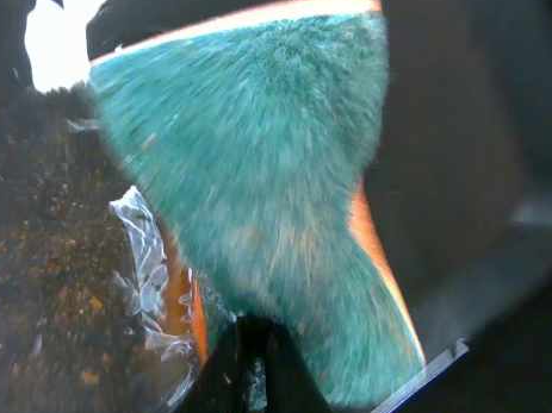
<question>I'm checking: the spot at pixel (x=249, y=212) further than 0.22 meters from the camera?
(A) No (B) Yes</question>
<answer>A</answer>
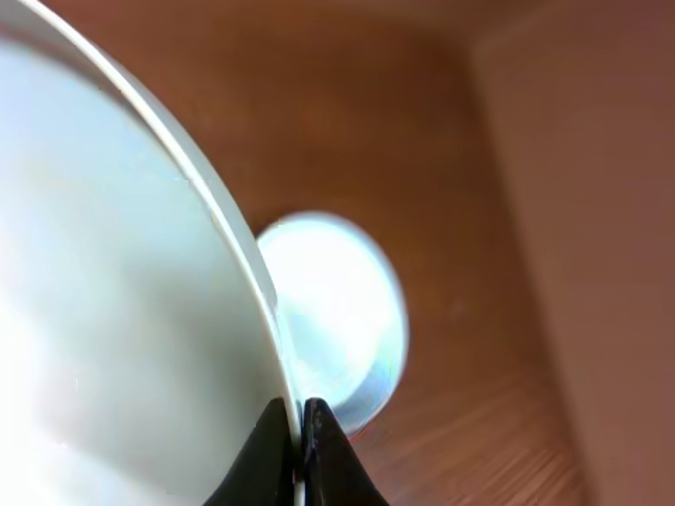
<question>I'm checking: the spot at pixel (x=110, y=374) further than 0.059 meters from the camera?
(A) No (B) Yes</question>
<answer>B</answer>
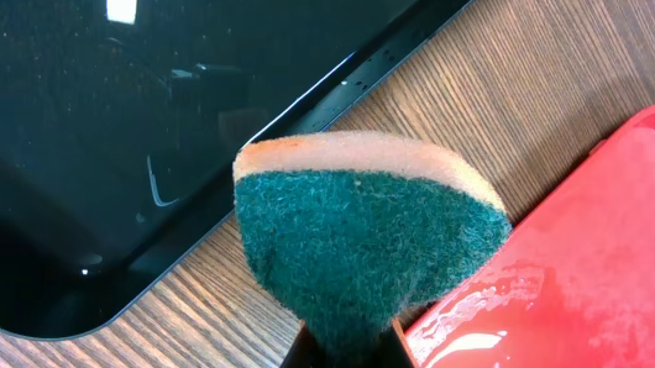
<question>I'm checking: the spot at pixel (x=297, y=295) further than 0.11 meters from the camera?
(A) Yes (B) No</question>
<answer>B</answer>
